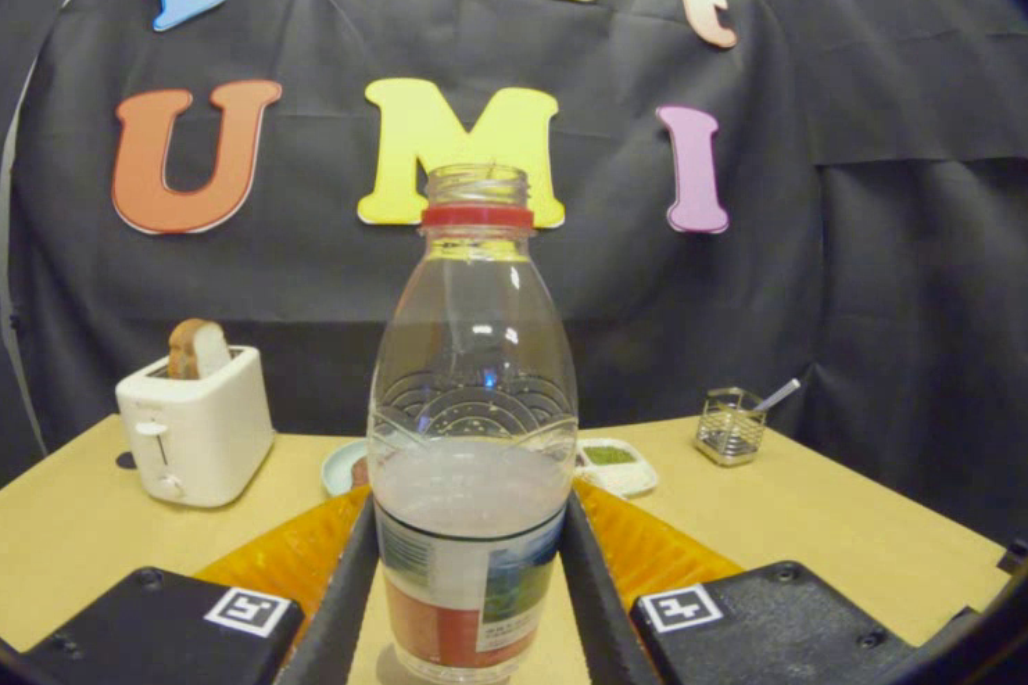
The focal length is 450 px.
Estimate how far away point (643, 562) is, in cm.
8.3
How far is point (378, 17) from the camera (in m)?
0.652
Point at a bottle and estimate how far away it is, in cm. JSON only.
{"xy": [473, 376], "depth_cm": 9.7}
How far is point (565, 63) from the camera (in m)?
0.730
